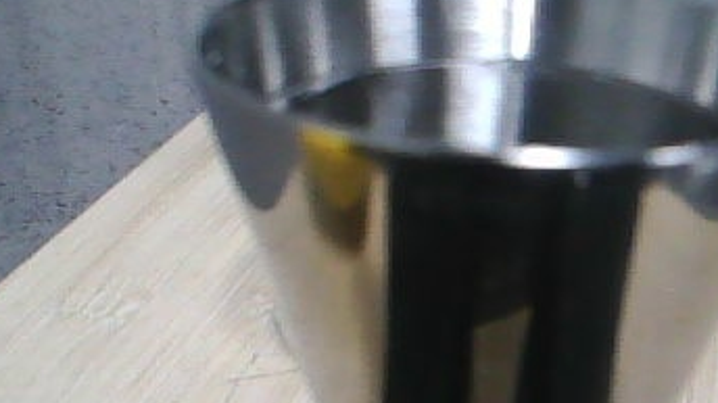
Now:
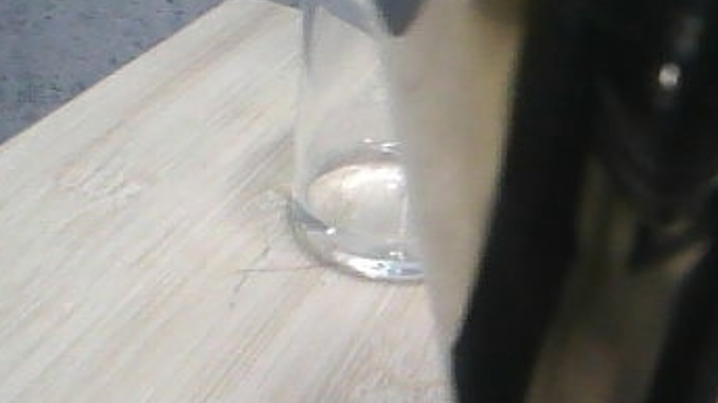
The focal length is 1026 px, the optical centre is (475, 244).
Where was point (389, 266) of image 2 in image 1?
hidden
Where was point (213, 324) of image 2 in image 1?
out of view
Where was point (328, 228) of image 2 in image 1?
hidden
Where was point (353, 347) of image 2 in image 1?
out of view
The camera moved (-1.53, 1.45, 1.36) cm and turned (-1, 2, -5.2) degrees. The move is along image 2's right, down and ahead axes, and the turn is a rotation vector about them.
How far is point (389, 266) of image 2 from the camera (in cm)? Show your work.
Match in image 1: hidden, so can't triangulate
Estimated depth ≈ 21.4 cm
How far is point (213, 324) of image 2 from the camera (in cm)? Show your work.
Match in image 1: out of view, so can't triangulate
Estimated depth ≈ 19.0 cm
